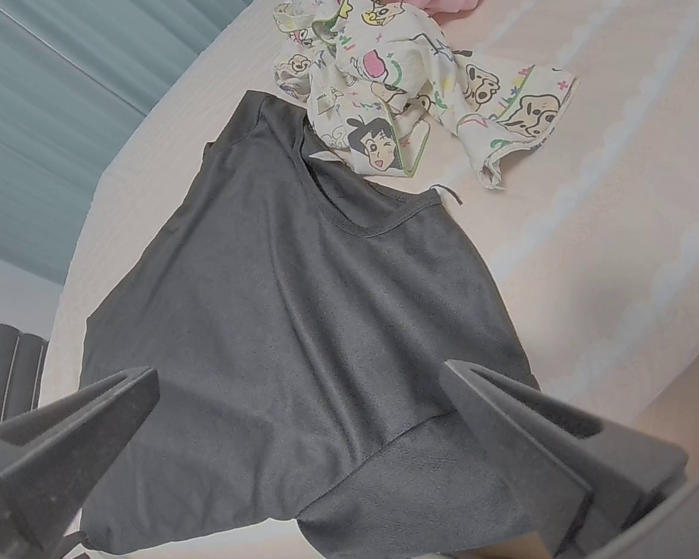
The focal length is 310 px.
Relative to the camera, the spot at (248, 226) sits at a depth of 0.319 meters.
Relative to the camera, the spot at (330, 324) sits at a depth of 0.220 meters.
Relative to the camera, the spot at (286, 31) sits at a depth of 0.298 meters.
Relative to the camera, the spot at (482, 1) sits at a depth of 0.252 meters.
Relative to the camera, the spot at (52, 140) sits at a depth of 1.100 meters.
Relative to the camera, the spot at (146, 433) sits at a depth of 0.277 meters.
